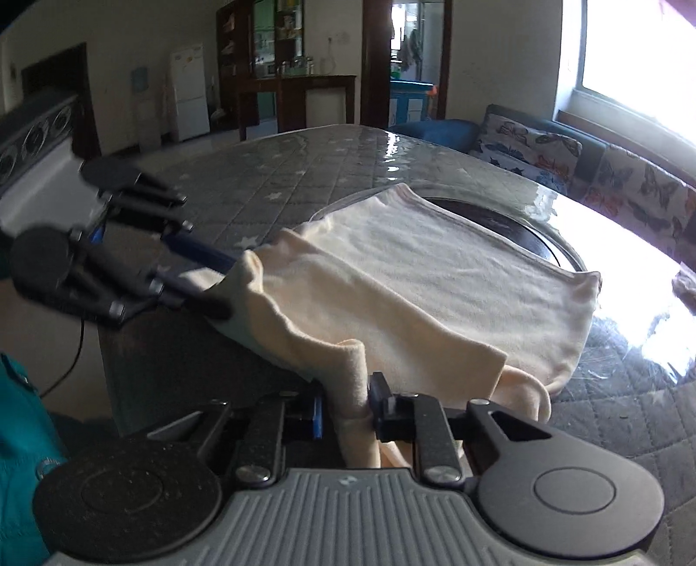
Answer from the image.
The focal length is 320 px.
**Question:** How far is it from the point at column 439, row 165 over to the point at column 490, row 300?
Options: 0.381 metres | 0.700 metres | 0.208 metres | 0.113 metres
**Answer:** 0.381 metres

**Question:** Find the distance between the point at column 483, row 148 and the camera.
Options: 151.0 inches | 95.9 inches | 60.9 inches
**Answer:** 60.9 inches

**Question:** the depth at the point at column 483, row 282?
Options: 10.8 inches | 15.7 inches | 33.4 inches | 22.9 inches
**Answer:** 10.8 inches

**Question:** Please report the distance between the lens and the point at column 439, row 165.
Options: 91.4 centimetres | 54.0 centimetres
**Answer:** 54.0 centimetres

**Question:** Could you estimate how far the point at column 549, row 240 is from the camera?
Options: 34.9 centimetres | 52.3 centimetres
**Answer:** 34.9 centimetres

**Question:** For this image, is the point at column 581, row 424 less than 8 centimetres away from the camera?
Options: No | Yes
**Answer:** No

